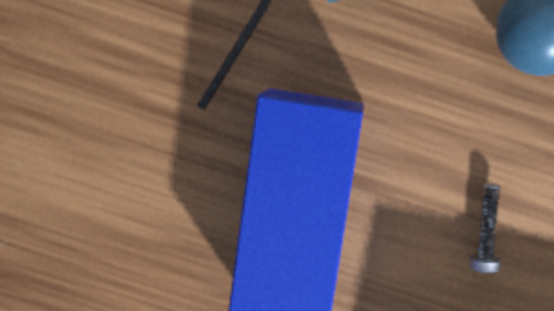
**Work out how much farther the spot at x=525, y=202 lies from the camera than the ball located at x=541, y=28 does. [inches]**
2 inches

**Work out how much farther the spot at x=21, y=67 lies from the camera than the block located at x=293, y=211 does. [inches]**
2 inches

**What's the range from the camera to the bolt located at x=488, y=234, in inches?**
13 inches

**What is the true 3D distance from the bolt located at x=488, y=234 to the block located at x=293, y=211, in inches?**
4 inches

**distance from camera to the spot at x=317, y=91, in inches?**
14 inches

